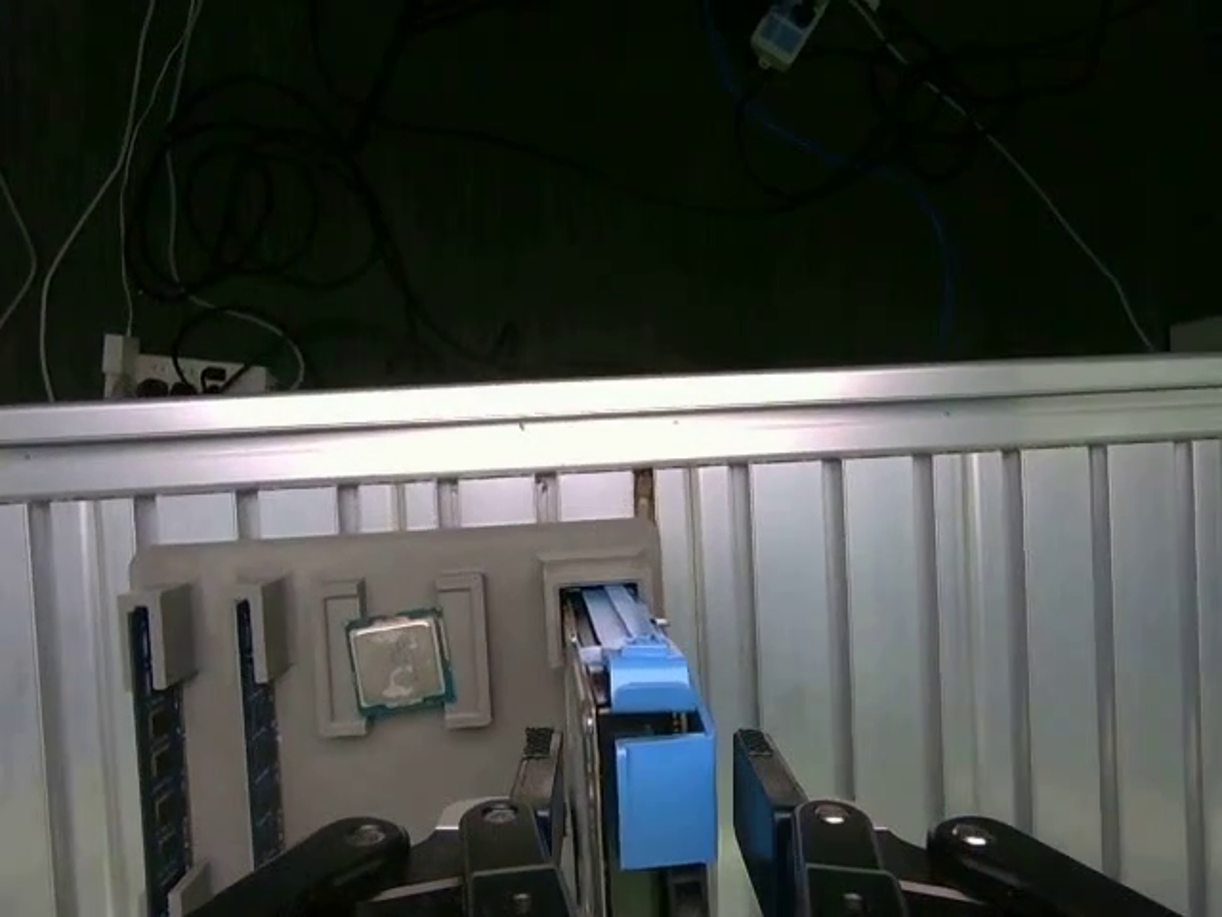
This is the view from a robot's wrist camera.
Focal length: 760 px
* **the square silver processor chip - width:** 3.5 centimetres
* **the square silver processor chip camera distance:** 28.5 centimetres
